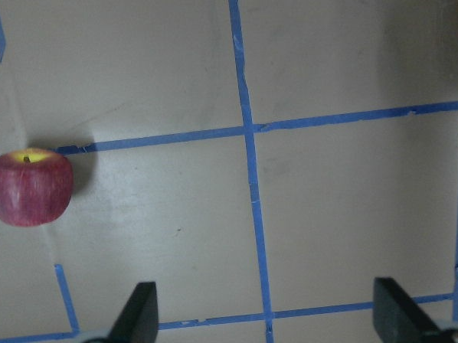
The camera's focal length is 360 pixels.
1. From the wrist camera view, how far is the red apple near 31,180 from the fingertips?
270 millimeters
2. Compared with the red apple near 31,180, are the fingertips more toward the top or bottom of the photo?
bottom
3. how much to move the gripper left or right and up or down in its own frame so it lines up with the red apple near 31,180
left: 206 millimeters, then up: 21 millimeters
